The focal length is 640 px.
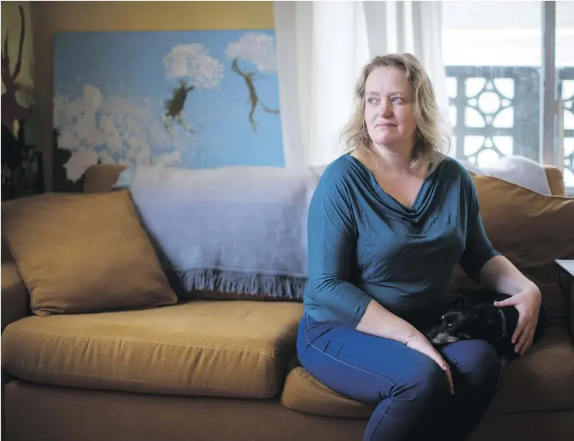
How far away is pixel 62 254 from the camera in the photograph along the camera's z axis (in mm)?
2018

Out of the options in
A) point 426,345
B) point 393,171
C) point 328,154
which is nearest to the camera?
point 426,345

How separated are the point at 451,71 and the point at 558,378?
1.66 metres

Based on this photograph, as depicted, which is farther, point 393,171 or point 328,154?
point 328,154

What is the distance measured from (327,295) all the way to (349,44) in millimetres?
1437

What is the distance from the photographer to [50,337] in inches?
70.7

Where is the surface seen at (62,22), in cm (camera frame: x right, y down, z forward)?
(-102, -90, 291)

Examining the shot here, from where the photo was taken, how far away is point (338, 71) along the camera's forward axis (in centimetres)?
271

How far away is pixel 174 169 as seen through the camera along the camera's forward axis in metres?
2.36

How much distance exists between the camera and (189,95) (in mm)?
2848

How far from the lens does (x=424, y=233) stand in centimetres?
167

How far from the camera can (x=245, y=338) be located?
1.75 metres

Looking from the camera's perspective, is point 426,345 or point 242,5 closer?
point 426,345

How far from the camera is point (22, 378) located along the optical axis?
1.81m

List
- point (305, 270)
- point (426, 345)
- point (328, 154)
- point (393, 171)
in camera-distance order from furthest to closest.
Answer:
point (328, 154), point (305, 270), point (393, 171), point (426, 345)

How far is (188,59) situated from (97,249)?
44.4 inches

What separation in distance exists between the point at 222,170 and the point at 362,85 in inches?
28.1

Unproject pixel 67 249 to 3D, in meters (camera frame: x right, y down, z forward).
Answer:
(-0.70, 0.09, 2.03)

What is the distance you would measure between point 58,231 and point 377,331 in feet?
3.64

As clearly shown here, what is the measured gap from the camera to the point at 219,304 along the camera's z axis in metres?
2.15

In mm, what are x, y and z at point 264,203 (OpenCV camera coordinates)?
(-77, -60, 2188)

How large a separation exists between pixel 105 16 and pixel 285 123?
3.17 ft

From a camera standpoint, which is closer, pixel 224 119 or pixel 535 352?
pixel 535 352
